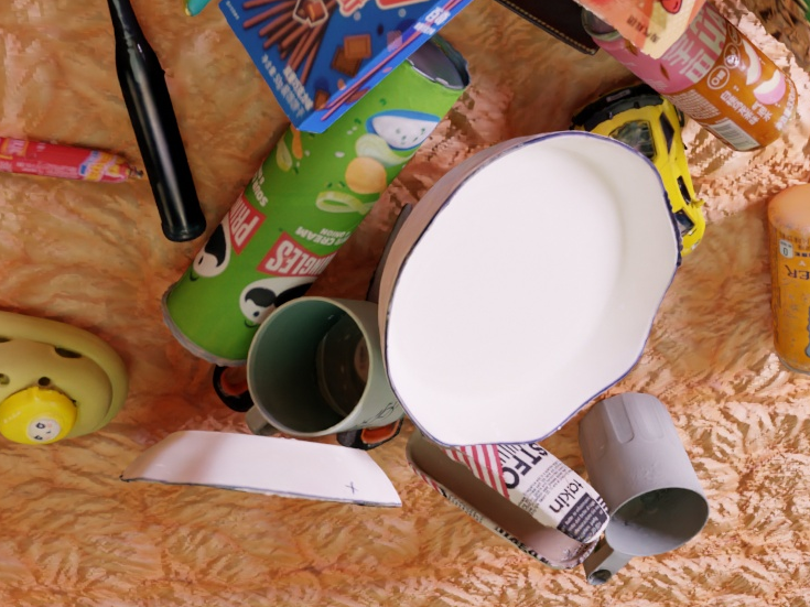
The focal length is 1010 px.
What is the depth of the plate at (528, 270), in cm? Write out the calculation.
Endpoints: (528, 137), (528, 443)
Physical size ≈ 18.4 cm
Apparent size = 443 − 137 = 306 px
Distance from the camera = focal length × physical size ÷ apparent size = 1010 × 18.4 ÷ 306 = 60.7 cm
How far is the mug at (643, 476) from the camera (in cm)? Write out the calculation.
Endpoints: (607, 398), (607, 581)
Physical size ≈ 14.7 cm
Apparent size = 581 − 398 = 183 px
Distance from the camera = focal length × physical size ÷ apparent size = 1010 × 14.7 ÷ 183 = 81.1 cm
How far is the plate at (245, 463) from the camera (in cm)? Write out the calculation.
Endpoints: (122, 472), (402, 502)
Physical size ≈ 18.5 cm
Apparent size = √((402 − 122)² + (502 − 472)²) = 282 px
Distance from the camera = focal length × physical size ÷ apparent size = 1010 × 18.5 ÷ 282 = 66.3 cm
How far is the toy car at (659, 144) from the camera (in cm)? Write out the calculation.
Endpoints: (585, 105), (701, 237)
Physical size ≈ 11.7 cm
Apparent size = √((701 − 585)² + (237 − 105)²) = 176 px
Distance from the camera = focal length × physical size ÷ apparent size = 1010 × 11.7 ÷ 176 = 67.1 cm
